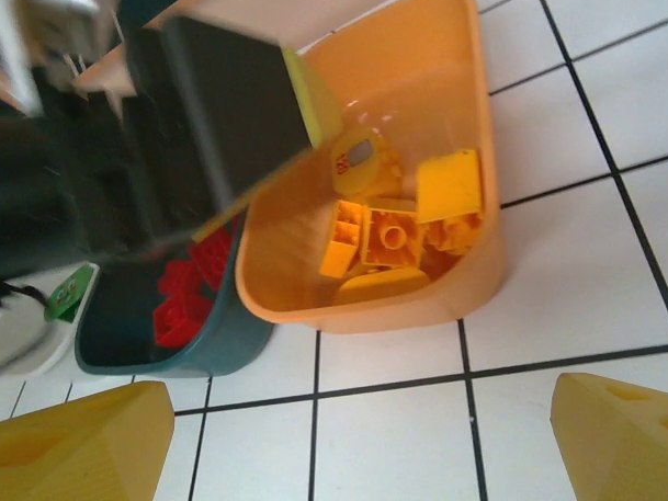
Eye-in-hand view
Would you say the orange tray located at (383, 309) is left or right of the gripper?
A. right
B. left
A
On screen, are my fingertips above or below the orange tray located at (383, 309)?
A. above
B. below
B
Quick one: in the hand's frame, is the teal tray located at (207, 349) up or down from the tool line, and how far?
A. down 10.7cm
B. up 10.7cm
A
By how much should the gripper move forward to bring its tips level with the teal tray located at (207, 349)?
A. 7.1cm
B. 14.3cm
B
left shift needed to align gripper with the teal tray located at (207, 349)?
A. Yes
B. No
A
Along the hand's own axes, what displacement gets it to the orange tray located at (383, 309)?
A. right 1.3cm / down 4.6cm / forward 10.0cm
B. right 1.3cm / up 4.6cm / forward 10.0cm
A
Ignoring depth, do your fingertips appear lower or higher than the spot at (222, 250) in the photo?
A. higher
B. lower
B
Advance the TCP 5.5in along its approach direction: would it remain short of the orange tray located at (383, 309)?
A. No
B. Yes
A
